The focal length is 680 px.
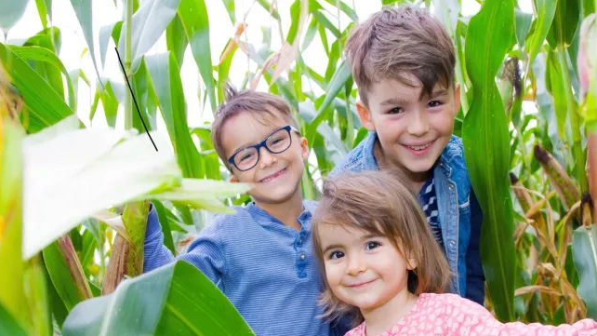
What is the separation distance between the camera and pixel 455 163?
1.52 meters

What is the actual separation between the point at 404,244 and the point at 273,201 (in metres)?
0.45

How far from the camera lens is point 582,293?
993 millimetres

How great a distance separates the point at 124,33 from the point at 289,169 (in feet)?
1.83

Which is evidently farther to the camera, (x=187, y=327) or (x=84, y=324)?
(x=187, y=327)

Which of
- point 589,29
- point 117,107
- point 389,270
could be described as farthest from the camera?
point 117,107

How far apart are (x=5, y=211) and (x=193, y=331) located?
31 centimetres

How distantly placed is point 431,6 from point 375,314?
59.2 inches

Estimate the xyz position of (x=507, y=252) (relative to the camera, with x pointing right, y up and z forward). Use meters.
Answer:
(0.40, -0.16, 1.26)

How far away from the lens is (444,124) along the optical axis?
142 centimetres

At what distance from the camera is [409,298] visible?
3.86ft

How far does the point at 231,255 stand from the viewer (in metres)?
1.48

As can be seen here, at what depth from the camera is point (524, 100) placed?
2193 millimetres

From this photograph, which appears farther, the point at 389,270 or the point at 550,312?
the point at 550,312

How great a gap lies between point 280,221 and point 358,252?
466 millimetres

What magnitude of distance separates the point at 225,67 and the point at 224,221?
457 mm

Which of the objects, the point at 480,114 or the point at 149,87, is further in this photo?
the point at 149,87

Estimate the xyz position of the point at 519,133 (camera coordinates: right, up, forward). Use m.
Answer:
(0.54, 0.08, 1.61)

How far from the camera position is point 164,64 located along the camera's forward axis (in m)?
1.20

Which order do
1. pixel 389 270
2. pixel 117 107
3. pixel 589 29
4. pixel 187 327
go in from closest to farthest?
pixel 589 29 → pixel 187 327 → pixel 389 270 → pixel 117 107

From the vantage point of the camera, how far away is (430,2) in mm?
2197

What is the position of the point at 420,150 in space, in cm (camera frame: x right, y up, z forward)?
(26, 4, 144)

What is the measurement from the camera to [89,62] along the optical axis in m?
2.31
